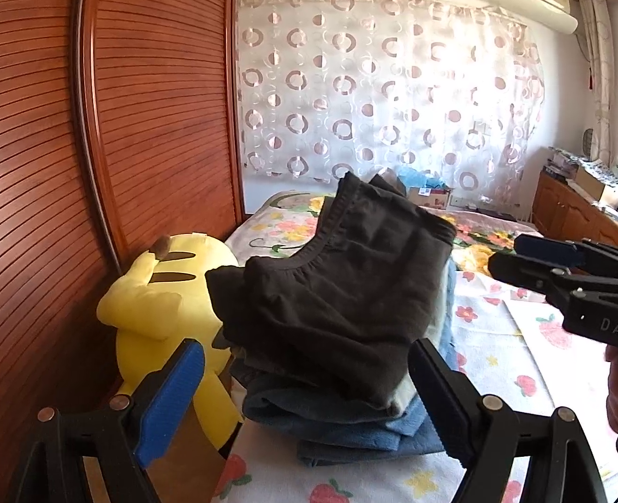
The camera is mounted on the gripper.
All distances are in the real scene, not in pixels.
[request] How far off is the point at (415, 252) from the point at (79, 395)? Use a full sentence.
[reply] The distance from the point at (79, 395) to the point at (415, 252) is 68.6 cm.
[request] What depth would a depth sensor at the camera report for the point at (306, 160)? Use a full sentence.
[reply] From the lens, the point at (306, 160) is about 196.9 cm away.
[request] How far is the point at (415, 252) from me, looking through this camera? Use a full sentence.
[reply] In camera coordinates, the point at (415, 252) has a depth of 24.4 cm.
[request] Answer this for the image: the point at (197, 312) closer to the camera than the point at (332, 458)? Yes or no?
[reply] No
